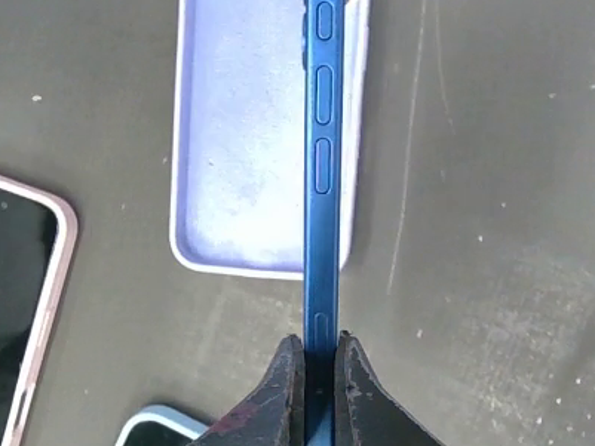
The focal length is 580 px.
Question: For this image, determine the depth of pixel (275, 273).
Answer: 247 mm.

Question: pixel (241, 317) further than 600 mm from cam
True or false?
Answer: False.

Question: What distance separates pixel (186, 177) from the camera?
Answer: 255 mm.

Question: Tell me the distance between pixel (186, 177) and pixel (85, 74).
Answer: 63 mm.

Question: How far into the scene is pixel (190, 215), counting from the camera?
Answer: 256 mm.

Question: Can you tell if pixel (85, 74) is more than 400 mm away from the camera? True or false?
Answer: False.

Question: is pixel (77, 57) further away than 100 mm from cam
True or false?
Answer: True.

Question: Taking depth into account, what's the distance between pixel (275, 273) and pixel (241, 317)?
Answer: 27 mm.

